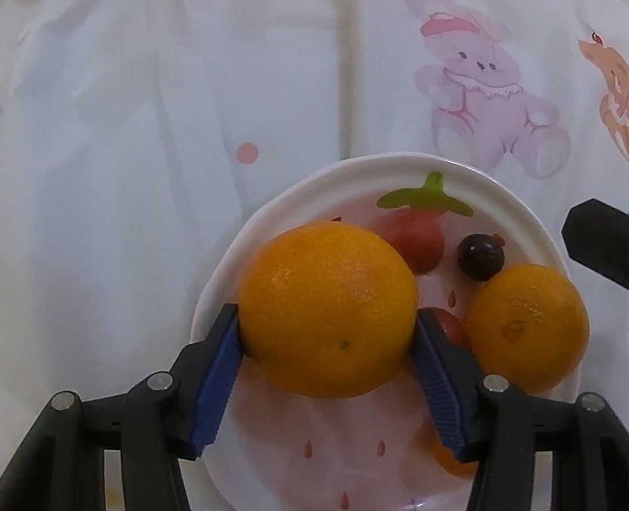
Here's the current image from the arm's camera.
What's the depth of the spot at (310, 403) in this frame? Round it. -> ~0.15 m
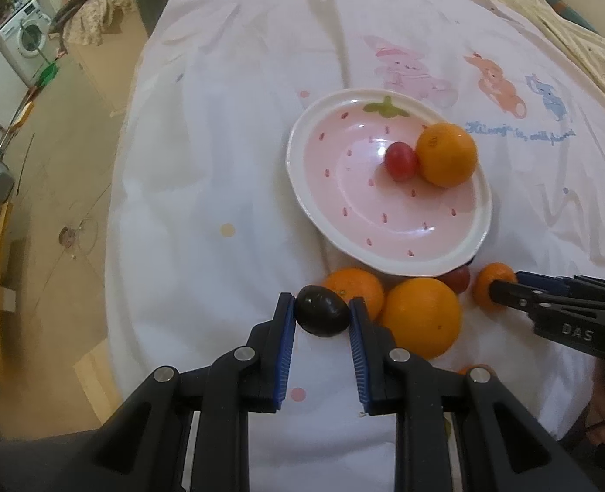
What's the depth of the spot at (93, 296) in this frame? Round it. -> ~0.67 m
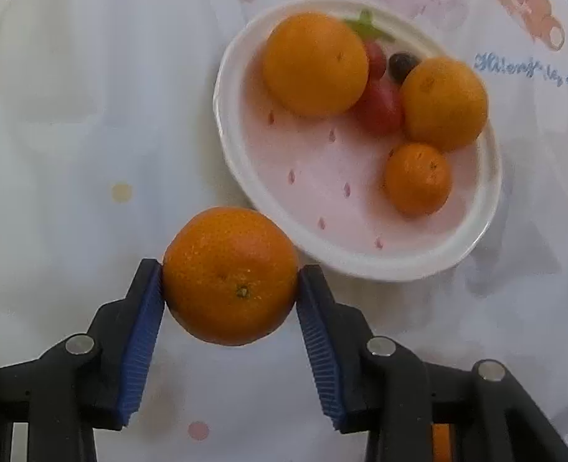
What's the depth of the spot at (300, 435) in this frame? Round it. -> ~0.18 m
